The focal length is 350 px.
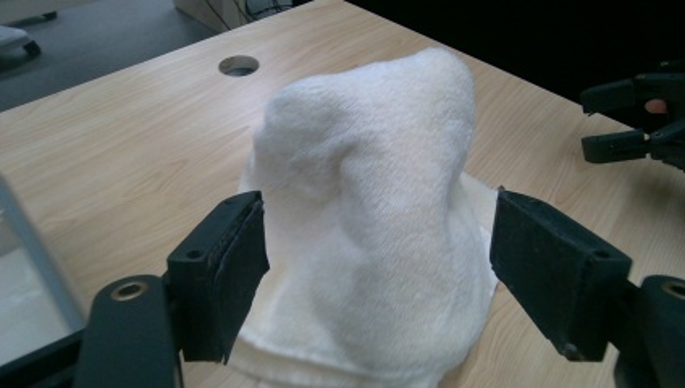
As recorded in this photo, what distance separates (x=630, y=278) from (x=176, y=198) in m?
0.375

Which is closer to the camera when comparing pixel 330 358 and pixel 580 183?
pixel 330 358

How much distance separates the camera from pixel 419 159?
0.570ft

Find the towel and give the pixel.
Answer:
(364,202)

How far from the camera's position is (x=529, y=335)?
24.1 centimetres

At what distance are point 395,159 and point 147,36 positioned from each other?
1.841m

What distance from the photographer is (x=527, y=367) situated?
0.746 ft

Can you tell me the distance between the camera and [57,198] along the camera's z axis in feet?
0.965

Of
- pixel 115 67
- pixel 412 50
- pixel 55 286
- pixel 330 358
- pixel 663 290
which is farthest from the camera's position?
pixel 115 67

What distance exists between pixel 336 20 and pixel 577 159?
1.249ft

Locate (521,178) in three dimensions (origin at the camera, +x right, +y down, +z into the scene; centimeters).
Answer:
(17.3, -1.5, 33.8)

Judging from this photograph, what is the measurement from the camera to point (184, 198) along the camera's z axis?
0.986 feet

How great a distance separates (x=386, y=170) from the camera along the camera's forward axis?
0.173 meters

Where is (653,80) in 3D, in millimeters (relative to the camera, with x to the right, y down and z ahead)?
(275, -101, 308)

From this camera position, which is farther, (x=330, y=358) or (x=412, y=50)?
(x=412, y=50)

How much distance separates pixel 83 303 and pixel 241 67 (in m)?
0.307

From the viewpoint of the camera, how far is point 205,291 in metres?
0.068

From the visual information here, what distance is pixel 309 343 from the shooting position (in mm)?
203
